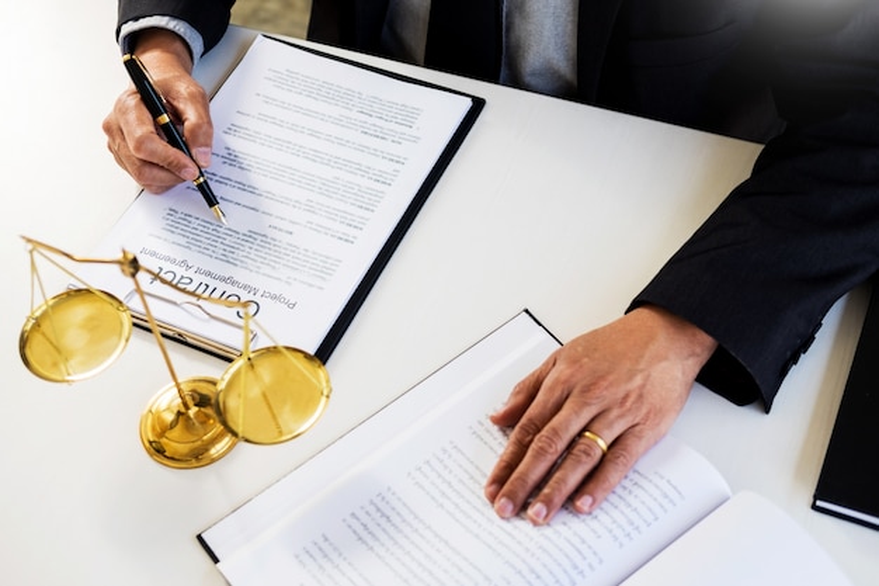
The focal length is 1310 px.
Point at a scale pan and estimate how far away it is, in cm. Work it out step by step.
Location: (75, 335)
Edge pixels: (21, 359), (128, 312)
Size in the image = sqrt((128 - 21)^2 + (359 - 312)^2) = 117 px
Actual size ≈ 7.2 cm
Distance from the camera = focal length * actual size / size in the image = 1310 * 7.2 / 117 = 80.6 cm
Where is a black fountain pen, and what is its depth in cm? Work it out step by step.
Location: (167, 125)
Edge pixels: (125, 54), (225, 222)
Size in the image = sqrt((225 - 125)^2 + (222 - 54)^2) = 196 px
Actual size ≈ 14.5 cm
Distance from the camera = focal length * actual size / size in the image = 1310 * 14.5 / 196 = 96.9 cm
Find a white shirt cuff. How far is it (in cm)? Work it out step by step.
Location: (167, 25)
Edge pixels: (124, 24), (204, 41)
Size in the image = sqrt((204 - 124)^2 + (41 - 24)^2) = 82 px
Actual size ≈ 6.6 cm
Distance from the camera = focal length * actual size / size in the image = 1310 * 6.6 / 82 = 105.4 cm
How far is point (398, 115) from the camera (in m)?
1.029
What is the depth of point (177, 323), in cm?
91.5
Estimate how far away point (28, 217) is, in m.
1.001
